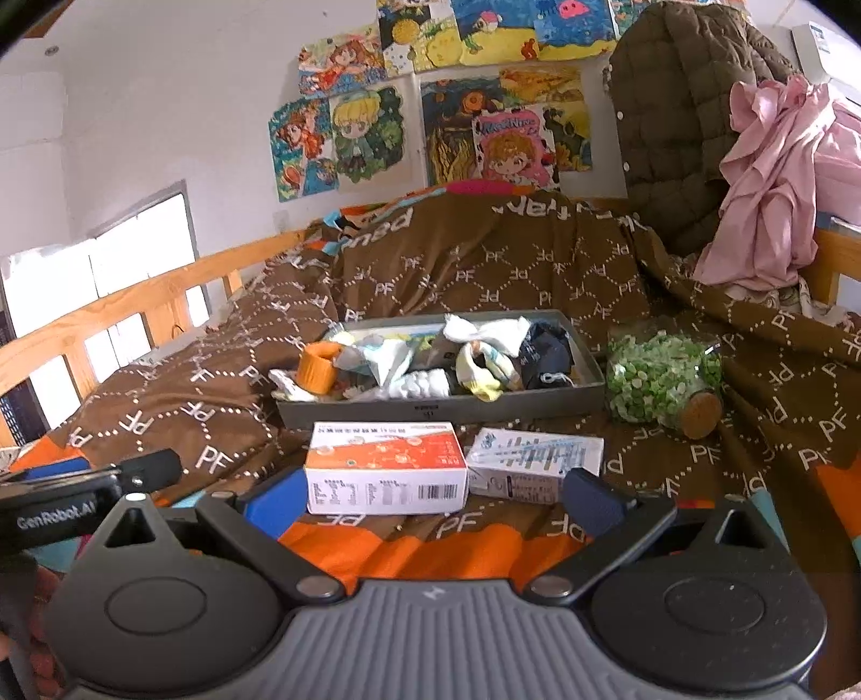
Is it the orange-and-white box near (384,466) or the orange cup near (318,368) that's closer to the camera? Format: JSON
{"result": "orange-and-white box"}
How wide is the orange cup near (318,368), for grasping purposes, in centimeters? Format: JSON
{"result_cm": 4.5}
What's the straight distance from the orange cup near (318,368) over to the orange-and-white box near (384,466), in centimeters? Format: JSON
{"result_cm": 16.4}
